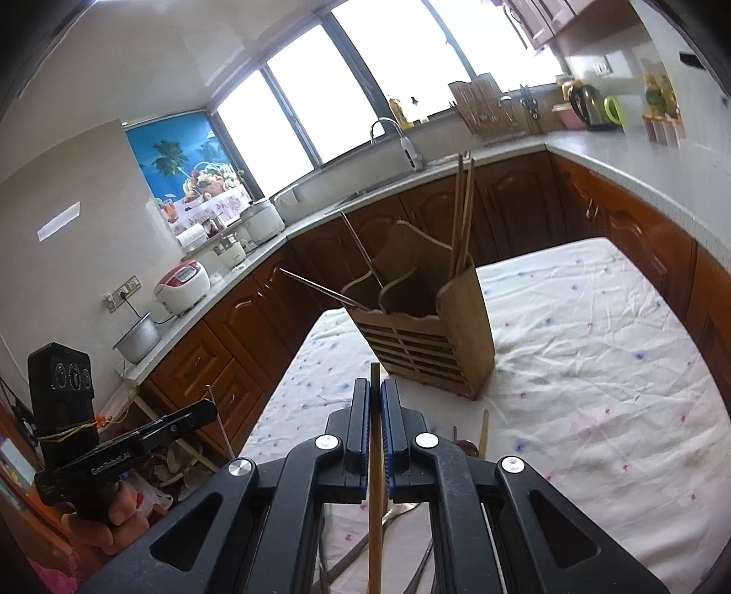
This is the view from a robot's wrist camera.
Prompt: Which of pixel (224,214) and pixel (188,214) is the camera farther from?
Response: Pixel (224,214)

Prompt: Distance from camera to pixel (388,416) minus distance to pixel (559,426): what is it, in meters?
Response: -0.11 meters

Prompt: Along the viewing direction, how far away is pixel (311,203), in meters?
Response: 2.00 meters

